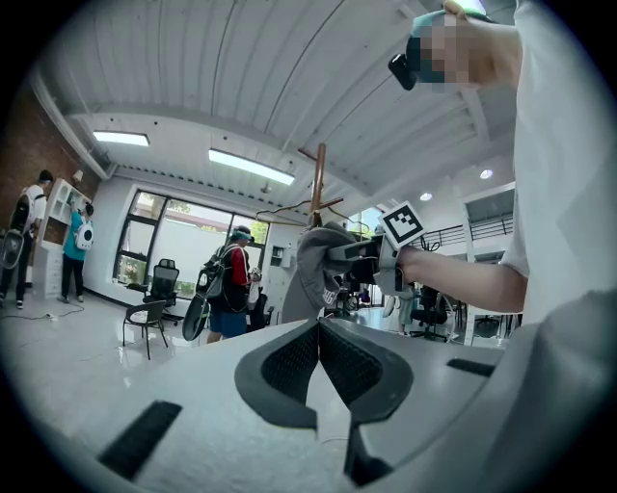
Question: Find the distance between the cap @ (x=318, y=271) and the camera. (Unit: meters) Format: JSON
Answer: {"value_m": 0.3}

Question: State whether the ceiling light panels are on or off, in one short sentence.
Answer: The ceiling light panels are on.

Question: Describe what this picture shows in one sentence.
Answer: A fisheye view past a pair of dark gripper jaws shows a bright room with a wooden stand, a grey fabric item, an arm next to a black-and-white marker, and several people in the background.

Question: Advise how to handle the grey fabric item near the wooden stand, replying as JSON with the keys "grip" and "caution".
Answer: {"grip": "pinch an edge of the fabric gently", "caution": "lift it slowly so it does not snag on or tip the wooden stand"}

Question: Is the point at (x=301, y=180) located more distant from the camera compared to the point at (x=255, y=207)? Format: JSON
Answer: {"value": false}

Question: How far is the point at (x=316, y=198) from where the picture was taken, in meters? Format: JSON
Answer: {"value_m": 0.5}

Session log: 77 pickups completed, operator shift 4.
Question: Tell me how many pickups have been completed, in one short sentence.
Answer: 77 pickups have been completed.

